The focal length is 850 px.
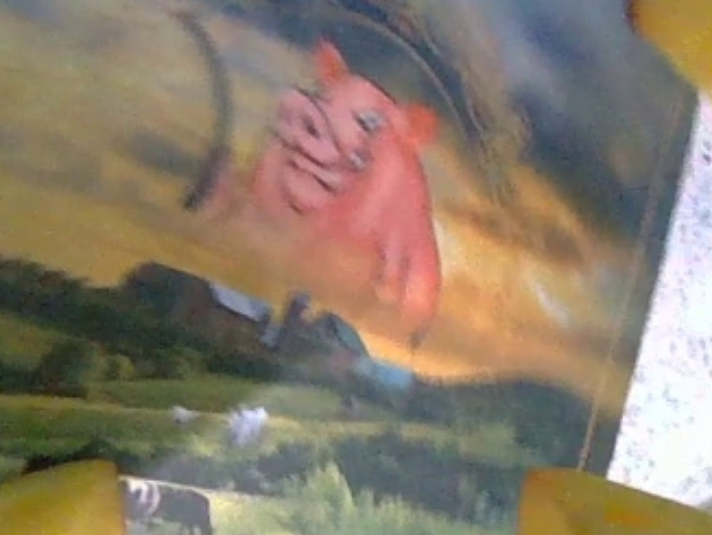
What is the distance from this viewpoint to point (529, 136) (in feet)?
0.428

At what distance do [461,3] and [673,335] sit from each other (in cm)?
10.1

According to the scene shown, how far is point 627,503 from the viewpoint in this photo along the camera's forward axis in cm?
8.3

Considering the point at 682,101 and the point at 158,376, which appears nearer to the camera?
the point at 158,376

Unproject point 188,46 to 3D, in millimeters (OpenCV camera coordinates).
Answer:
(-18, -24, 90)

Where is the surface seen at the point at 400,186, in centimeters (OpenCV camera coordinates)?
(0.6, -1.1, 11.4)

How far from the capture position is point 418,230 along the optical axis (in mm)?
118

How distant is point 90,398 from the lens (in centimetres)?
9.1

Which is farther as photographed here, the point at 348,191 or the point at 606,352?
the point at 606,352

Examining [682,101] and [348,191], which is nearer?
[348,191]

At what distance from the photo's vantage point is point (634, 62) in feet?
0.480

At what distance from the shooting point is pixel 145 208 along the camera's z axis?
0.297ft

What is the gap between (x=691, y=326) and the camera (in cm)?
19.0

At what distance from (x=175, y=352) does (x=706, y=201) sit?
131 millimetres

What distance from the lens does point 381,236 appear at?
4.47 inches

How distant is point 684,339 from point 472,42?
3.98 inches

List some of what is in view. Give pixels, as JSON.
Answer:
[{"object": "book cover", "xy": [153, 177]}]
